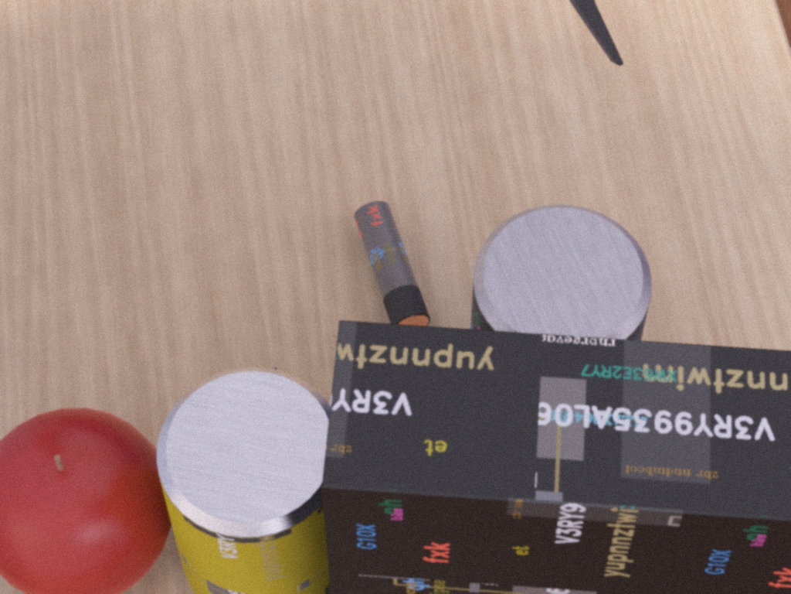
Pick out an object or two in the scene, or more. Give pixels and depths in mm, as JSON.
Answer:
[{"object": "can", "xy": [248, 483], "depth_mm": 782}]

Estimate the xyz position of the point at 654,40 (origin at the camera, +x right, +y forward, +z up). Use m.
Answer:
(0.132, 1.022, 0.131)

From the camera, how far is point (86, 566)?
0.820 metres

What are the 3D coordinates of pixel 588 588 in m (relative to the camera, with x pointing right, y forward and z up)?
(0.070, 0.730, -0.106)

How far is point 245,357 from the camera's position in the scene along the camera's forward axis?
93.3 cm

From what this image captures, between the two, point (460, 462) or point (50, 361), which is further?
point (50, 361)

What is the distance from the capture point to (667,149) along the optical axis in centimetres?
98.9

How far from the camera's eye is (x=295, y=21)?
40.51 inches

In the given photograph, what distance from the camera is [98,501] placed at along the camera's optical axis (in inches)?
32.20

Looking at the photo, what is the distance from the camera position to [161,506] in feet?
2.752

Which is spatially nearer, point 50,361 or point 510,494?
point 510,494

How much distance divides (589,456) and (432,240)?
0.305 metres

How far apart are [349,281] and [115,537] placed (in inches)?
7.62

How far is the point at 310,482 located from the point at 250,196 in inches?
9.17

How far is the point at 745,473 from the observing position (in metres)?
0.671

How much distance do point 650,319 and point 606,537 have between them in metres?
0.269

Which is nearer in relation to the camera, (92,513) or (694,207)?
(92,513)

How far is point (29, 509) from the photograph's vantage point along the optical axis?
32.13 inches
